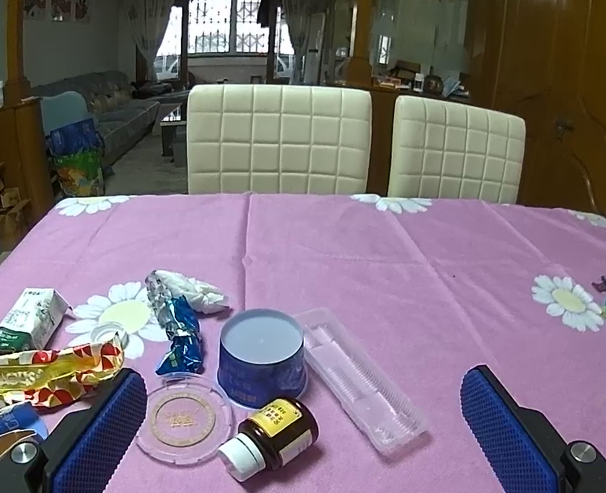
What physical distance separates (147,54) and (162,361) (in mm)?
6046

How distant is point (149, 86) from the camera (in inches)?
198.86

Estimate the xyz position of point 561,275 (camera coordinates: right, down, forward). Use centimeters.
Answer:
(43.0, 4.2, 53.0)

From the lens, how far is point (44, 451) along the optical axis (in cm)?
6.2

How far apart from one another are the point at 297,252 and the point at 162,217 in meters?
0.244

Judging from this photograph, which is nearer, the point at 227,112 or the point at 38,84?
the point at 227,112

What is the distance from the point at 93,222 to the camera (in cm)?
58.1

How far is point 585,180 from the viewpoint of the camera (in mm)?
1284

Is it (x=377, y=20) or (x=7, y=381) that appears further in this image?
(x=377, y=20)

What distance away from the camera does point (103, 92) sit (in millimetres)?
4068

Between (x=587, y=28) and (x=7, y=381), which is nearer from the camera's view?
(x=7, y=381)

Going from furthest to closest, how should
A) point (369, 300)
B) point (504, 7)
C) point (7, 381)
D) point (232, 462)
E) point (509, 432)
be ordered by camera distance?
1. point (504, 7)
2. point (369, 300)
3. point (7, 381)
4. point (232, 462)
5. point (509, 432)

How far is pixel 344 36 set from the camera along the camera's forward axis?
4330 millimetres

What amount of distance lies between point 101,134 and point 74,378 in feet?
10.874

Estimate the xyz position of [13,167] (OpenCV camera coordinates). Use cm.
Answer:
(-177.3, -51.2, 182.0)

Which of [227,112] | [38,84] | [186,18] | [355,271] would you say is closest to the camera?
[355,271]

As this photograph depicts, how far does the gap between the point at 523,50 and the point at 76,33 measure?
4578mm

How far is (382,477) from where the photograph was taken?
0.809ft

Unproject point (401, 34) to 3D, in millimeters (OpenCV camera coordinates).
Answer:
(670, -1458, 2273)

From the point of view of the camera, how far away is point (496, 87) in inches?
73.03

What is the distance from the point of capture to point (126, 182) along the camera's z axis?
2845mm

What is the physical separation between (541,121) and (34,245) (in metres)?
1.998

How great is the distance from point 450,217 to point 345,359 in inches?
17.30
